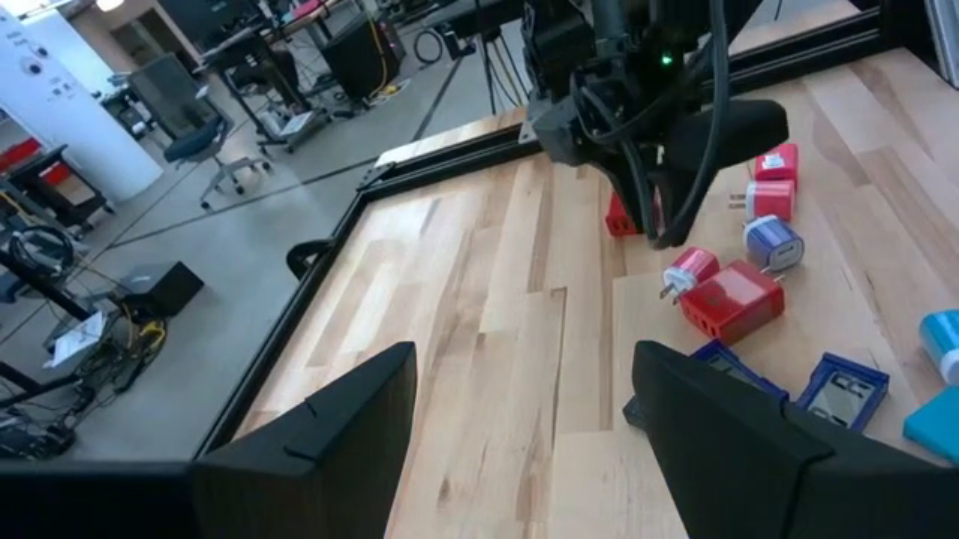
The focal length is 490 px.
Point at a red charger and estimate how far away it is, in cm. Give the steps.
Location: (737, 300)
Opposite edges: (697, 326), (771, 277)
Span in pixels = sqrt((771 - 697)**2 + (326 - 277)**2) = 89 px
Actual span ~ 6.2 cm
Depth = focal length * actual span / span in pixels = 490 * 6.2 / 89 = 34.1 cm
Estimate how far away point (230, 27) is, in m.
4.08
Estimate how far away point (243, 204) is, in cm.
413.0
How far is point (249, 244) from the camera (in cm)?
341.6
